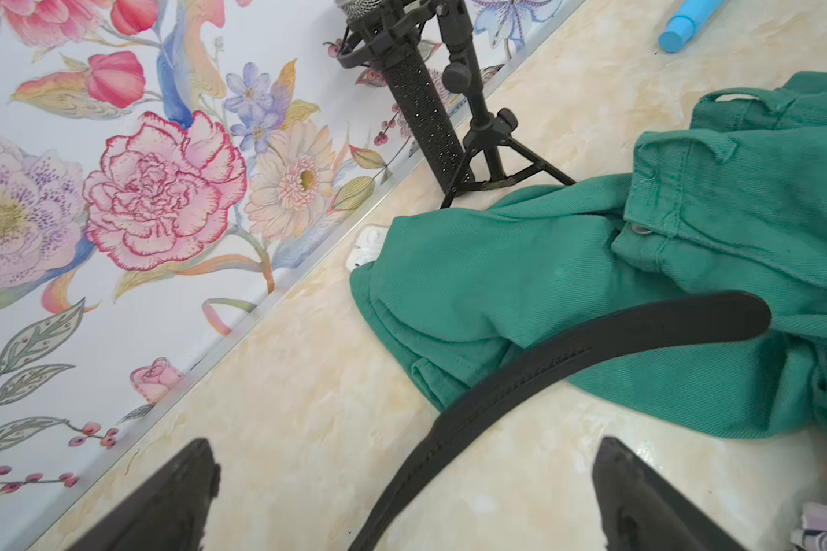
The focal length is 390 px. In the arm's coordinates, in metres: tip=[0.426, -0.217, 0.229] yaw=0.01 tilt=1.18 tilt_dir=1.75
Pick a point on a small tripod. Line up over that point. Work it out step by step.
Small tripod: at (490, 128)
Going straight down, the gripper lands at: (531, 532)
Gap right in the image ≈ 0.032 m, after correcting for the viewing angle (in raw pixels, the point is left of the landing spot)
Gap up in the image ≈ 0.265 m
Image right, in the arm's axes = (cos(yaw), sin(yaw)) = (cos(0.01), sin(0.01)) = (1.000, 0.010)
Image up, in the arm's axes = (-sin(yaw), cos(yaw)) = (-0.010, 1.000)
Move = gap right * image right + gap up * image up = 0.032 * (1.000, 0.010) + 0.265 * (-0.010, 1.000) = (0.029, 0.265) m
New position = tip + move = (0.426, -0.217) + (0.029, 0.265) = (0.455, 0.048) m
Length of the move = sqrt(0.029^2 + 0.265^2) = 0.267 m
Lined up before moving (within 0.02 m)? 0.267 >= 0.02, so no
